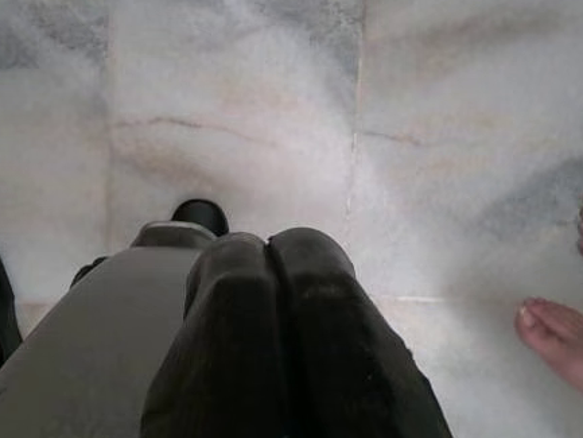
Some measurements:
- camera-to-pixel (418, 19) distance: 24.2 in
- viewer distance to pixel (154, 16): 22.9 in
- direct distance pixel (257, 117)–pixel (339, 198): 5.1 in
- distance from pixel (35, 263) to pixel (210, 146): 9.4 in
- distance pixel (154, 16) to pixel (418, 19): 11.6 in
- viewer distance to pixel (339, 198): 24.5 in
- pixel (210, 146) observed depth: 23.6 in
